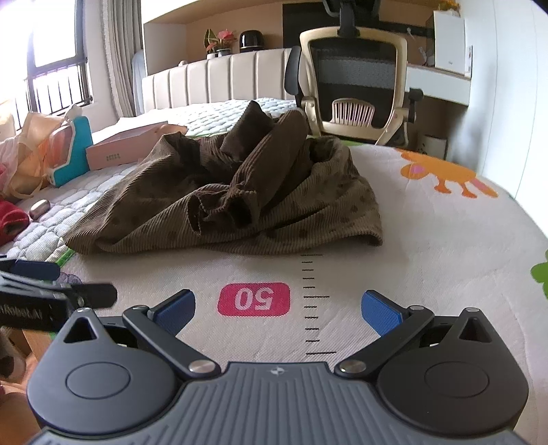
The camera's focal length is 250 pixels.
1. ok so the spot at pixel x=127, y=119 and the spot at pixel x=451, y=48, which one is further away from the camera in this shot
Out of the spot at pixel x=127, y=119 and the spot at pixel x=451, y=48, the one further from the camera is the spot at pixel x=127, y=119.
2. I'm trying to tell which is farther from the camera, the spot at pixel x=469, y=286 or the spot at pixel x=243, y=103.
In terms of distance to the camera, between the spot at pixel x=469, y=286 and the spot at pixel x=243, y=103 the larger belongs to the spot at pixel x=243, y=103.
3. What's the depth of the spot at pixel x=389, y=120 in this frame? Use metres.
The camera's distance to the spot at pixel x=389, y=120 comes out to 0.94 metres.
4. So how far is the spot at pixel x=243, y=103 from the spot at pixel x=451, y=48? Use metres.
The spot at pixel x=243, y=103 and the spot at pixel x=451, y=48 sit about 1.33 metres from each other.
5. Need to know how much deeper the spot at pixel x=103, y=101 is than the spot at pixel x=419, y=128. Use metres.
The depth offset of the spot at pixel x=103, y=101 relative to the spot at pixel x=419, y=128 is 0.45 metres.
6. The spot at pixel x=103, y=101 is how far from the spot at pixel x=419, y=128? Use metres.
The spot at pixel x=419, y=128 and the spot at pixel x=103, y=101 sit about 3.04 metres from each other.
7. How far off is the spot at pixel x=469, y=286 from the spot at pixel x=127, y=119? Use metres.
Measured in 3D, the distance from the spot at pixel x=127, y=119 to the spot at pixel x=469, y=286 is 2.05 metres.
